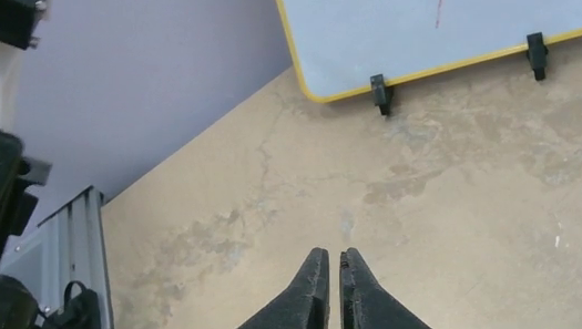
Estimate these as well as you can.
From the lens, the spot at pixel x=514, y=51 is about 0.431 m away.
In terms of distance to the camera, between the spot at pixel x=319, y=62 and the spot at pixel x=252, y=98 the larger belongs to the spot at pixel x=252, y=98.
From the spot at pixel x=432, y=220 to the spot at pixel x=409, y=83 it is 0.181 m.
Comparing how far the spot at pixel x=409, y=83 and the spot at pixel x=471, y=121 are from the camera, the nearer is the spot at pixel x=471, y=121.
